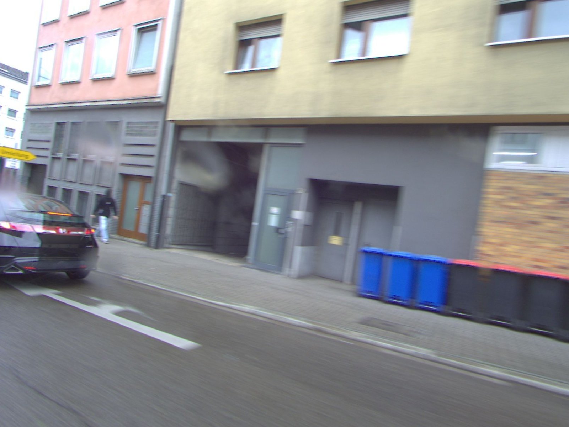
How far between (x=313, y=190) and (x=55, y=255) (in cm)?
602

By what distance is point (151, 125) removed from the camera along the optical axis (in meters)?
12.3

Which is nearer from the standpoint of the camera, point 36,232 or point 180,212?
point 36,232

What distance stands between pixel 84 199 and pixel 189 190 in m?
5.03

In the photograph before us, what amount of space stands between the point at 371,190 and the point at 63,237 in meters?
6.76

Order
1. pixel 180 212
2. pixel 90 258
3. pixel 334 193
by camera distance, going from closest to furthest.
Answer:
1. pixel 90 258
2. pixel 334 193
3. pixel 180 212

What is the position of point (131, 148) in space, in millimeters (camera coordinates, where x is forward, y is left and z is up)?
(12769, 5586, 2278)

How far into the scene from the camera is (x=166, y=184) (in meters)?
11.6

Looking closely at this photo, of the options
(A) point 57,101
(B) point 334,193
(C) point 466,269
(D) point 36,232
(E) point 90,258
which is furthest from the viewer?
(A) point 57,101

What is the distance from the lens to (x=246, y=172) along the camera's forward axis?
15133 mm

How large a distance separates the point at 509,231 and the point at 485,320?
5.70 ft

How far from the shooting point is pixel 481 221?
23.1ft

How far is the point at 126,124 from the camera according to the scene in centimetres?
1304

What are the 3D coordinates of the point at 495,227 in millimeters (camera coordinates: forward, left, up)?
(6904, -4105, -276)

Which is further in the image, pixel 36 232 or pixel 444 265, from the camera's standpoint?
pixel 444 265

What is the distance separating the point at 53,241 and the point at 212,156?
331 inches

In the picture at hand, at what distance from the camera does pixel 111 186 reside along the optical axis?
1312cm

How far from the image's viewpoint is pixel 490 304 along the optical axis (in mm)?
6336

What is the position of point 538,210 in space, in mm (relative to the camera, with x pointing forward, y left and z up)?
(6582, -4704, 56)

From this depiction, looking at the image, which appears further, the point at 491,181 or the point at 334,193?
the point at 334,193

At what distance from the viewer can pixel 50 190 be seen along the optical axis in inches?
615

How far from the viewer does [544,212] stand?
6.55 meters

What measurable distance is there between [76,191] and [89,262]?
10.3 m
